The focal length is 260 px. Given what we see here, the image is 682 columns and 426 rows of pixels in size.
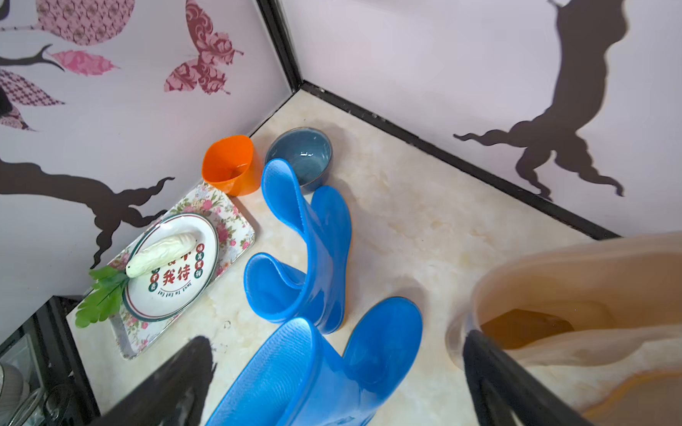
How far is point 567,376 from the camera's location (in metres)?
0.353

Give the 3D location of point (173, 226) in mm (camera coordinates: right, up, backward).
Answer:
(-354, -26, -542)

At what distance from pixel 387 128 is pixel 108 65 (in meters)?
0.535

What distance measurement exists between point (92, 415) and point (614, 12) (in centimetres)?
88.7

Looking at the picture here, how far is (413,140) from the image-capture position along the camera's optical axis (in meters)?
0.564

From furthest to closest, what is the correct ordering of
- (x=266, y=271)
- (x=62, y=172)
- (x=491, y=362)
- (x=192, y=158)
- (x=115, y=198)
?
1. (x=192, y=158)
2. (x=115, y=198)
3. (x=62, y=172)
4. (x=266, y=271)
5. (x=491, y=362)

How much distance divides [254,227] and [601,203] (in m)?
0.605

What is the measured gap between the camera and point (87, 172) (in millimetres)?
489

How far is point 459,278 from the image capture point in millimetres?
423

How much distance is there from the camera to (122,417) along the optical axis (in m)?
0.063

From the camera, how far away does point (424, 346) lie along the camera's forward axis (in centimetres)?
39.4

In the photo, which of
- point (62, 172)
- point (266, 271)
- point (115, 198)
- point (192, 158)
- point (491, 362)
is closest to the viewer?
point (491, 362)

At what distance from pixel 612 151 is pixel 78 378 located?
36.31 inches

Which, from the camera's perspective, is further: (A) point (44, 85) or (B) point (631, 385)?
(A) point (44, 85)

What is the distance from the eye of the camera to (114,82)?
447 millimetres

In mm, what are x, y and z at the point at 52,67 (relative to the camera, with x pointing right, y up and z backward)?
(-446, 210, -383)

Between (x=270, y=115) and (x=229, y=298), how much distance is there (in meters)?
0.479

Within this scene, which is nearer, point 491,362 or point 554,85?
point 491,362

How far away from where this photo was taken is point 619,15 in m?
0.264

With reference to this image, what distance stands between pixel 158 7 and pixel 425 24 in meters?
0.462

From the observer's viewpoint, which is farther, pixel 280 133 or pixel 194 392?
pixel 280 133

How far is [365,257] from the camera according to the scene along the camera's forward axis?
0.463 meters

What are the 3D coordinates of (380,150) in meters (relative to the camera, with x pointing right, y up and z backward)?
(0.085, 0.128, -0.555)
